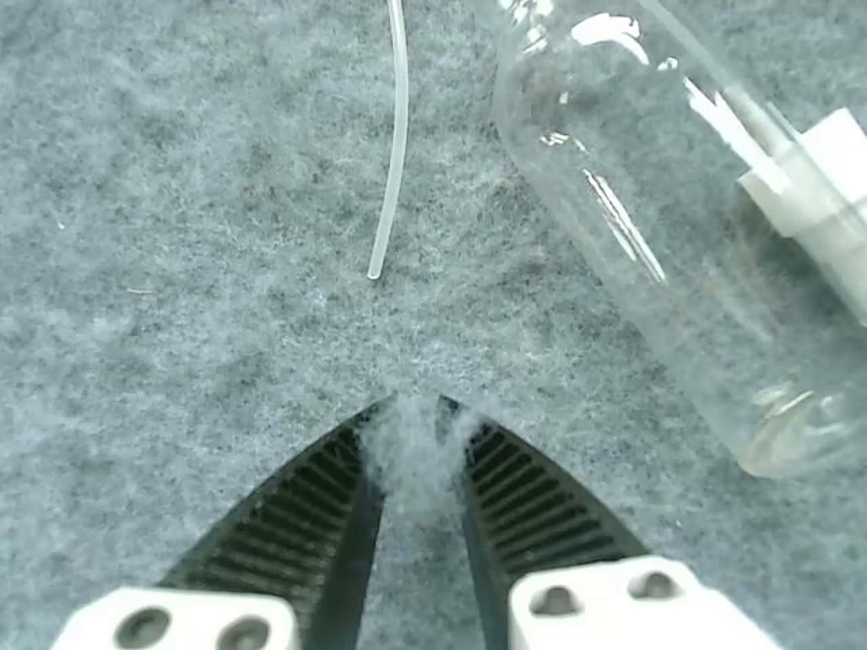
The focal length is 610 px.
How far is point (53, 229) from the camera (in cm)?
14.9
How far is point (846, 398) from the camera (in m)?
0.133
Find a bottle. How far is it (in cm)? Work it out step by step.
Location: (718, 220)
Opposite edges: (599, 276), (796, 132)
Size in the image = √((796 − 599)² + (276 − 132)²) = 244 px
True size ≈ 5.6 cm
Distance from the camera = focal length × true size ÷ size in the image = 610 × 5.6 ÷ 244 = 14.0 cm
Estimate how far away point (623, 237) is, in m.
0.139
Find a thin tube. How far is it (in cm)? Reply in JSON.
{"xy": [401, 53], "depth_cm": 14.7}
